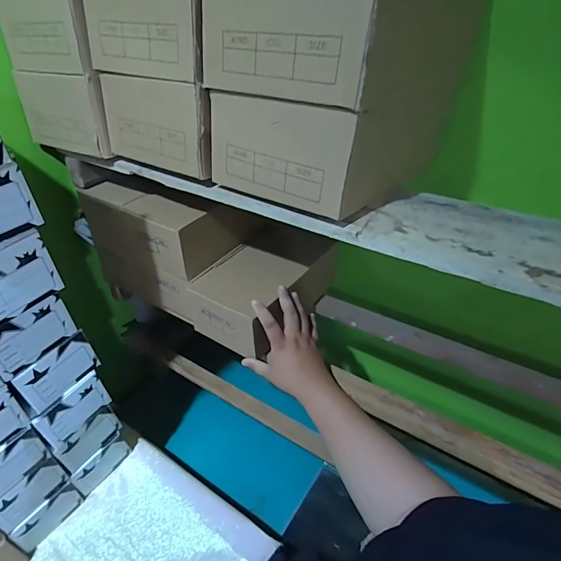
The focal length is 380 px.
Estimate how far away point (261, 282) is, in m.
0.64
